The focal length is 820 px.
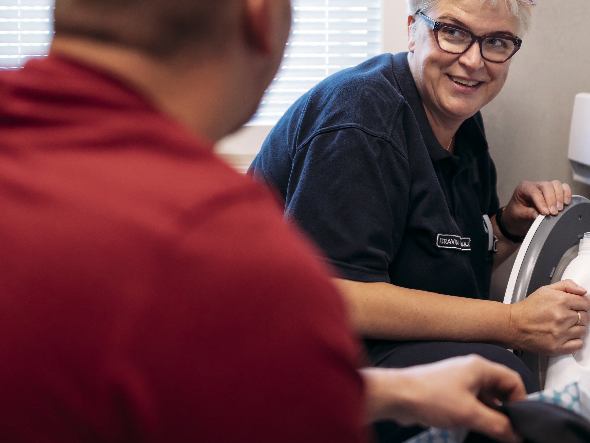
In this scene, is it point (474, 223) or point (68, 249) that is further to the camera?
point (474, 223)

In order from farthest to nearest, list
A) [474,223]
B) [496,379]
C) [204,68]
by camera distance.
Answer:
[474,223] > [496,379] > [204,68]

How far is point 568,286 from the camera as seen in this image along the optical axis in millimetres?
1385

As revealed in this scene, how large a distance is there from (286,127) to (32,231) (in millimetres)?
1069

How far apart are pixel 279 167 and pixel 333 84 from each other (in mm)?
175

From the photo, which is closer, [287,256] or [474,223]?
[287,256]

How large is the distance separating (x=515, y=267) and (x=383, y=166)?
1.17 feet

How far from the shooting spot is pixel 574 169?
1.96m

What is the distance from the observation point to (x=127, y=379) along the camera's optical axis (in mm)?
429

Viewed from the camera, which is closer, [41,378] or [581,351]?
[41,378]

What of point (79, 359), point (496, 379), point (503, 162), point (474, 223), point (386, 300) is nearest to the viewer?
point (79, 359)

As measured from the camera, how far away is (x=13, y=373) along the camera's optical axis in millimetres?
441

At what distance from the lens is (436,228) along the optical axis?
55.9 inches

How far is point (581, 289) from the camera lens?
4.54 feet

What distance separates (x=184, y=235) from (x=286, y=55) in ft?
5.49

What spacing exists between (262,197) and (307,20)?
1621 millimetres

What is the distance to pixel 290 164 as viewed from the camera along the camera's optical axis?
1459 mm

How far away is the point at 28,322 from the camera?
0.44 m

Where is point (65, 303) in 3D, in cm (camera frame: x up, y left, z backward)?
(-4, 11, -43)

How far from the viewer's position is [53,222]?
17.5 inches

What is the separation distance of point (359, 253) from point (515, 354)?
34cm

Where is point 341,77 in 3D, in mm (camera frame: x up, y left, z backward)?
(254, -83, -1451)

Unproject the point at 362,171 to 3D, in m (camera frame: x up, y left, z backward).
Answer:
(0.08, -0.11, -1.32)
